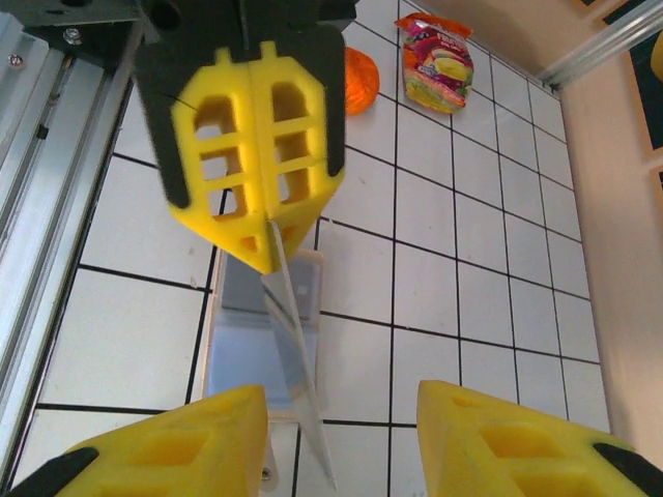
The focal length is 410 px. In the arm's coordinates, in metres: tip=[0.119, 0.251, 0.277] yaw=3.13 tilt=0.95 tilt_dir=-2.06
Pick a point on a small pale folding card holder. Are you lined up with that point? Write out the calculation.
Small pale folding card holder: at (232, 357)
Where the gripper would land if it went straight down: (150, 403)
Gap right in the picture ≈ 0.059 m
Gap up in the picture ≈ 0.035 m
Picture right, in the arm's axes = (cos(yaw), sin(yaw)) = (cos(3.13), sin(3.13)) = (-1.000, 0.012)
Picture up, in the arm's axes = (-sin(yaw), cos(yaw)) = (-0.012, -1.000)
Move = gap right × picture right + gap up × picture up = 0.059 × (-1.000, 0.012) + 0.035 × (-0.012, -1.000) = (-0.059, -0.034) m
Goal = tip + move = (0.119, 0.251) + (-0.059, -0.034) = (0.060, 0.217) m
Length of the move = √((-0.059)² + (-0.034)²) = 0.068 m
Lined up (within 0.02 m)? 0.068 ≥ 0.02, so no
